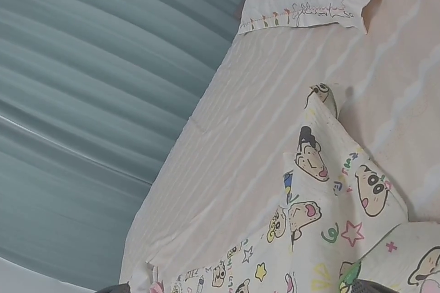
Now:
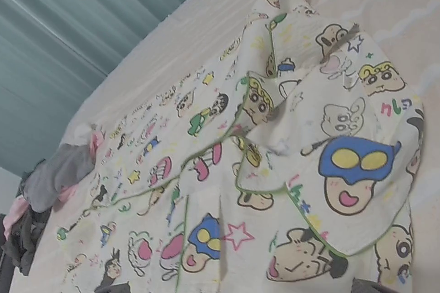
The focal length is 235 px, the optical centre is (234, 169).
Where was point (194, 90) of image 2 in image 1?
[247, 282]
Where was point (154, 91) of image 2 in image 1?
[202, 251]
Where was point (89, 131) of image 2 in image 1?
[146, 281]
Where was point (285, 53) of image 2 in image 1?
out of view
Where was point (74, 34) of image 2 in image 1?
[107, 154]
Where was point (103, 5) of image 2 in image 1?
[124, 120]
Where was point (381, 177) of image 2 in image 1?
out of view
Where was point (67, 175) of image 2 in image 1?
out of view
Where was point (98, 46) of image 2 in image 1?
[133, 159]
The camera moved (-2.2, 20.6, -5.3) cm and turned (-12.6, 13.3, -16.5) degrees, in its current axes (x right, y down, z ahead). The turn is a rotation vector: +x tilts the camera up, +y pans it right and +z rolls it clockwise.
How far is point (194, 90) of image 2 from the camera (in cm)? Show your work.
Match in image 1: (247, 282)
Lens distortion: too large to triangulate
Estimated depth ≈ 37.4 cm
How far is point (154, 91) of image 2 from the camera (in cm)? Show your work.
Match in image 1: (202, 251)
Lens distortion: too large to triangulate
Estimated depth ≈ 51.7 cm
